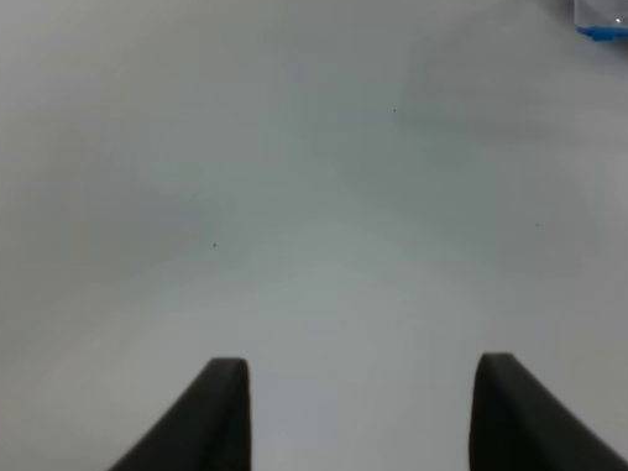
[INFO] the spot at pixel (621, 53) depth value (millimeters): 558
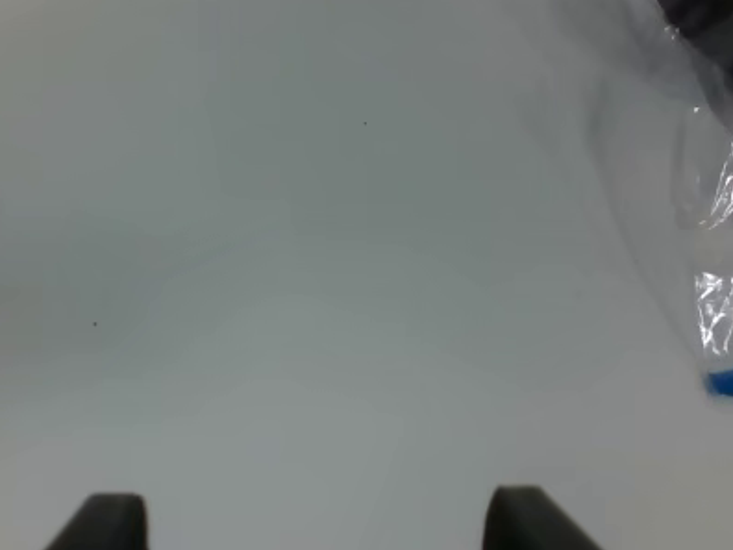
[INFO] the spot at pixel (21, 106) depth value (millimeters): 494
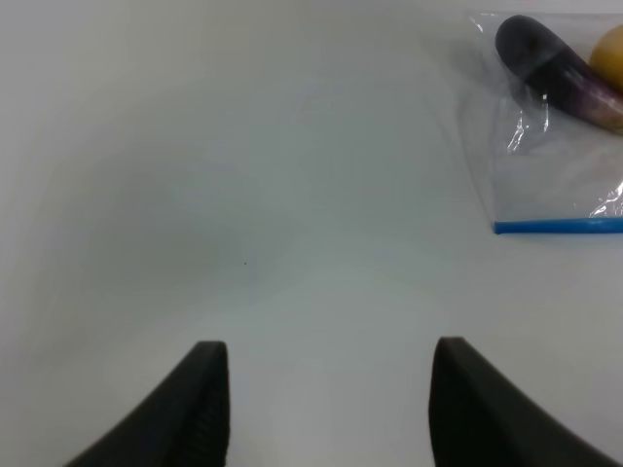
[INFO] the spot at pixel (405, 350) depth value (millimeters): 411
